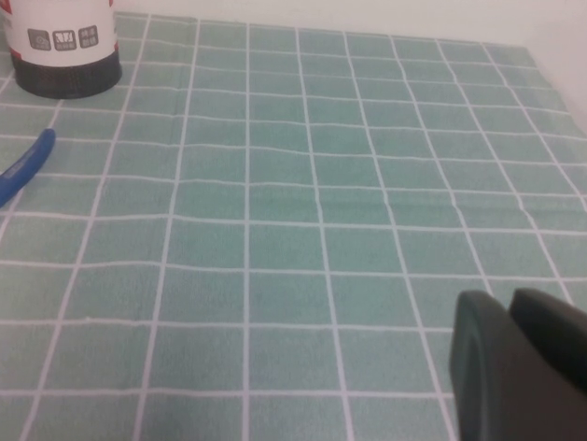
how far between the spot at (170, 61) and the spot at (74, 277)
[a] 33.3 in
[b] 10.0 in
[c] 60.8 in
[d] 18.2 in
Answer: b
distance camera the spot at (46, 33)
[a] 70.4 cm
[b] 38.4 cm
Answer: b
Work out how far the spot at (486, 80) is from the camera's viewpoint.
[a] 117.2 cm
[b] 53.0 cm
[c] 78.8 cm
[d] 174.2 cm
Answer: b
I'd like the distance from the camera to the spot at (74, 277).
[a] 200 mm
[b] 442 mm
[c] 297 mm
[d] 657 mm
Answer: c
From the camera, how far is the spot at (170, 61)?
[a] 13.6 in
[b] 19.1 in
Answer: b
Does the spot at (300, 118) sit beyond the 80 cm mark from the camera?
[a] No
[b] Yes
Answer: a
